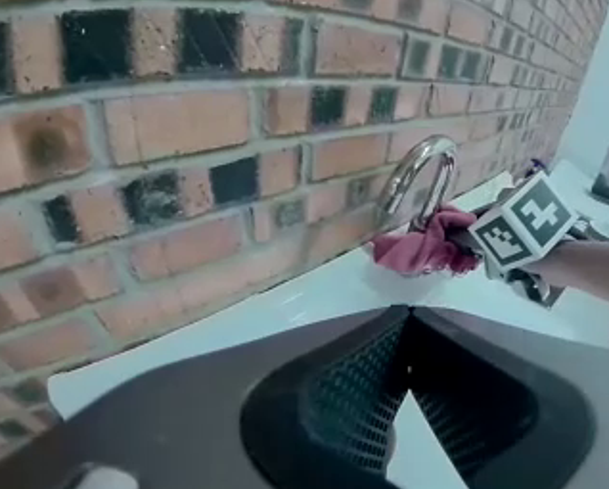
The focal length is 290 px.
What's the distance from my viewpoint to pixel (161, 12) (inches)? Just the number. 6.1
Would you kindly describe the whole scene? A hand-held device with a white cube bearing black-and-white markers is holding a pinkish-red cloth near a curved, shiny metal faucet. Behind them is a wall of light reddish and dark bricks, with a white surface running along its base. The dark gripper carrying the camera fills the lower part of the view.
What distance is pixel (372, 125) from the camera at (inches)? Just the number. 12.3
Compute the depth of the faucet near (445, 173) in camera coordinates. Answer in inches. Just the number. 12.9
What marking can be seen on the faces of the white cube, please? Its visible faces have black square markers with white blocky patterns inside them.
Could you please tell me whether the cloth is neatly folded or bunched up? The cloth is bunched up.
